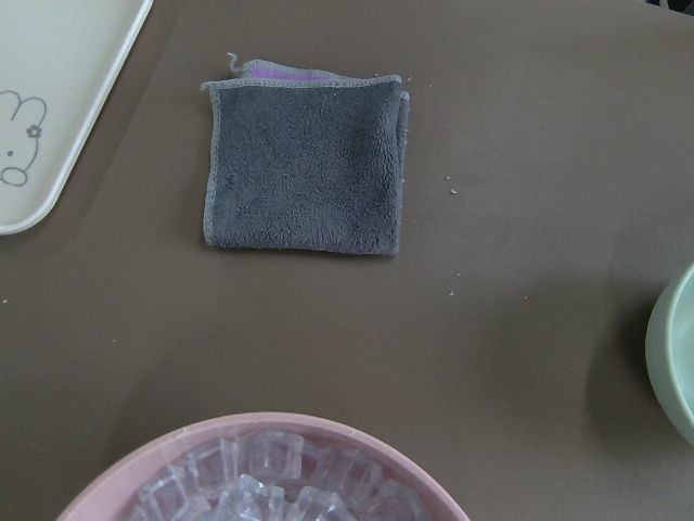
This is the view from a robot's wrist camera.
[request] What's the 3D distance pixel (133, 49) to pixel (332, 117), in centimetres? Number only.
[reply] 15.3
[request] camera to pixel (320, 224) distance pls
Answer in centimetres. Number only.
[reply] 31.1
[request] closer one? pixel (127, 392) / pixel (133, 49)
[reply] pixel (127, 392)
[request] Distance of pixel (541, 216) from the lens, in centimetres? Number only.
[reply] 32.8
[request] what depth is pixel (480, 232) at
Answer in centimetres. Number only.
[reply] 32.4
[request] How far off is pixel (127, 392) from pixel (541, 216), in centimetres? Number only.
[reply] 28.1
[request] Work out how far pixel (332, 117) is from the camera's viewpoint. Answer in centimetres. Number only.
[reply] 33.3
